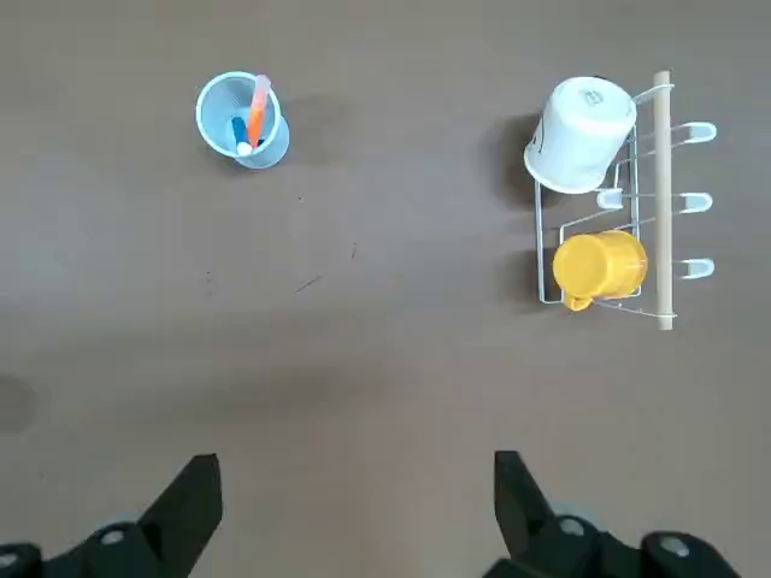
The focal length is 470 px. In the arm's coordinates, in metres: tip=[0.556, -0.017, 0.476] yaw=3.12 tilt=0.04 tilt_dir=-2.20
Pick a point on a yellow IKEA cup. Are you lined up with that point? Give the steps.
Yellow IKEA cup: pixel (595, 265)
Going straight down, the gripper lands at: (373, 303)
Error right in the picture ≈ 0.225 m
Error up in the picture ≈ 0.053 m
Picture right, in the arm's axes = (cos(yaw), sin(yaw)) = (cos(3.12), sin(3.12)) = (-1.000, 0.022)
Picture up, in the arm's axes = (-sin(yaw), cos(yaw)) = (-0.022, -1.000)
Move = error right × picture right + error up × picture up = 0.225 × (-1.000, 0.022) + 0.053 × (-0.022, -1.000) = (-0.226, -0.048) m
New position = tip + move = (0.556, -0.017) + (-0.226, -0.048) = (0.330, -0.065) m
Length of the move = √((-0.226)² + (-0.048)²) = 0.231 m
Lined up (within 0.02 m)? 0.231 ≥ 0.02, so no
